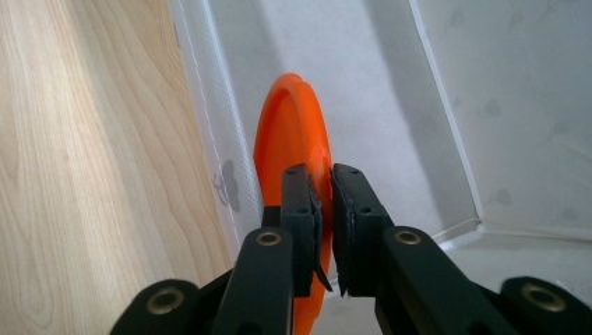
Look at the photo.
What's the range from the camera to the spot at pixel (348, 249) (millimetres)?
81 millimetres

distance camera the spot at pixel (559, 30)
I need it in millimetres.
237 millimetres

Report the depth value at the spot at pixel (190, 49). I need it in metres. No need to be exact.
0.12 metres

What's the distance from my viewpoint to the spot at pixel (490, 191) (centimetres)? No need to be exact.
32 centimetres

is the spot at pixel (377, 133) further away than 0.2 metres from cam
yep

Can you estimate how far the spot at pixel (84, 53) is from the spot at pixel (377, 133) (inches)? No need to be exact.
11 inches

